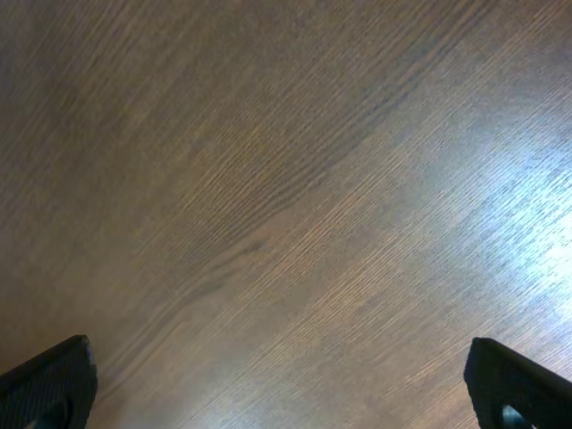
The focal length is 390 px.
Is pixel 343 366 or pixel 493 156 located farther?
pixel 343 366

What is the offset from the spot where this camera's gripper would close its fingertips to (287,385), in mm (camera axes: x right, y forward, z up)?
(2, 262, -123)

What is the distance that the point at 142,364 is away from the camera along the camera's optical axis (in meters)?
0.360

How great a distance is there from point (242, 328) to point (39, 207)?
7.89 inches

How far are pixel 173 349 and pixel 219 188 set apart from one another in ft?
0.523

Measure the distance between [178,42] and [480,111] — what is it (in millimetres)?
225

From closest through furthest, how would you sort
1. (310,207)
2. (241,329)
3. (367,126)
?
(367,126), (310,207), (241,329)

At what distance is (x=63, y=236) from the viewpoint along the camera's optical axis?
0.328 metres

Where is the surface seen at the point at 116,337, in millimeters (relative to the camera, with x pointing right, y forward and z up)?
(-156, 353, -113)

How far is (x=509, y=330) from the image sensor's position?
0.327m

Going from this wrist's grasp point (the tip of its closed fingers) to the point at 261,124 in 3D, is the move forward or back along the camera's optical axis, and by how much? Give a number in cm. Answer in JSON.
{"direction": "forward", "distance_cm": 19.7}

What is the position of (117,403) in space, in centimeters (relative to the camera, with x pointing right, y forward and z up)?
(-16.5, 37.5, -18.5)

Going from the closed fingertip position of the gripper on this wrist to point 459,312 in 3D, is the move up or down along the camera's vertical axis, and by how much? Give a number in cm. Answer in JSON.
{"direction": "down", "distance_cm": 4.8}

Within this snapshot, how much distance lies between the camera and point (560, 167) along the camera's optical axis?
287mm

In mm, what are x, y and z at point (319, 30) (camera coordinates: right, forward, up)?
(24, 271, 130)

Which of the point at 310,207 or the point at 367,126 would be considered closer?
the point at 367,126

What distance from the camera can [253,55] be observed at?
0.278 m

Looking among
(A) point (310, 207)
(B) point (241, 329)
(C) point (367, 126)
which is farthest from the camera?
(B) point (241, 329)

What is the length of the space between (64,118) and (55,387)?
27.8cm

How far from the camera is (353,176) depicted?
0.298 m

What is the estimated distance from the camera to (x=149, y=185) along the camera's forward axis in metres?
0.310

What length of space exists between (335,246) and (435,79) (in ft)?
0.475

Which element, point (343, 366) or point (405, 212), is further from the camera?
point (343, 366)

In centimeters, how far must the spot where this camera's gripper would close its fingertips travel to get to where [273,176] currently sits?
21.7

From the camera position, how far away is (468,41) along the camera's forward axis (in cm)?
26.7

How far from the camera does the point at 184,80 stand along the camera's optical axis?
0.286m

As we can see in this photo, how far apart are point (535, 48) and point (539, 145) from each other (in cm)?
6.9
